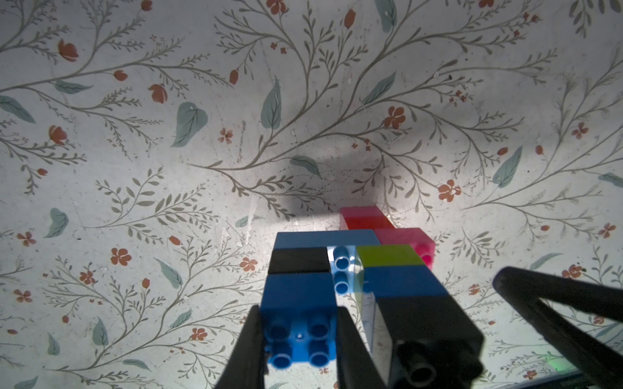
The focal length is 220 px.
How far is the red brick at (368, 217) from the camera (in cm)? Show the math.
Physical size ≈ 3.2 cm
Opposite edges: (343, 219), (386, 217)
Size in the image = √((386 - 343)² + (219 - 217)²) = 43 px
Depth = focal length × physical size / size in the image = 220 × 3.2 / 43 = 16.4 cm
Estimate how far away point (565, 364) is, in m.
0.253
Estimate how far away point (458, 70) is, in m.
0.157
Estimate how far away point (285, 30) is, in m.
0.143
